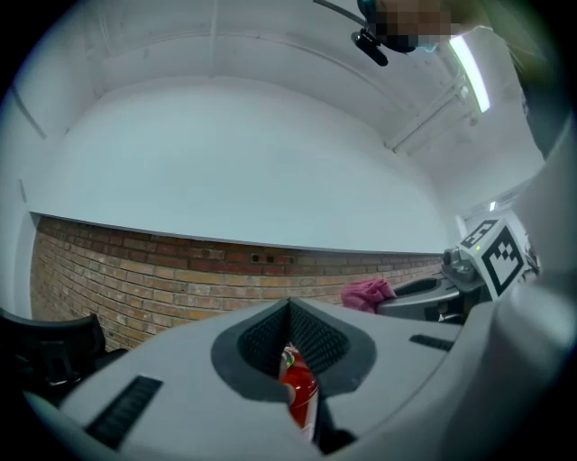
[request] Which is the more distant of the point at (361, 146) and the point at (326, 205)?
(A) the point at (326, 205)
(B) the point at (361, 146)
[reply] B
[request] The point at (407, 211) to the point at (183, 169), how far?
(A) 476.5 cm
(B) 286.9 cm
(C) 172.7 cm
[reply] C
[request] what is distance of the point at (407, 211) to the camera
(A) 104.6 cm
(B) 200.7 cm
(C) 738.2 cm
(D) 384.9 cm
[reply] A
[request] What depth does the camera see the point at (305, 278) at?
(A) 72.2 cm
(B) 120.9 cm
[reply] A
[request] distance from camera to the point at (183, 169)?
(A) 24.0 cm
(B) 52.4 cm
[reply] B
[request] how far between the point at (361, 146) and the point at (326, 205)
(A) 316.4 cm
(B) 90.5 cm
(C) 169.2 cm
(D) 48.4 cm
[reply] B
[request] What distance separates the point at (241, 307) from the point at (347, 257)?
(A) 70.3 cm
(B) 324.7 cm
(C) 151.1 cm
(D) 697.7 cm
[reply] A
[request] Need to know the nearer one: the point at (347, 257) or the point at (241, 307).
(A) the point at (347, 257)
(B) the point at (241, 307)
[reply] B
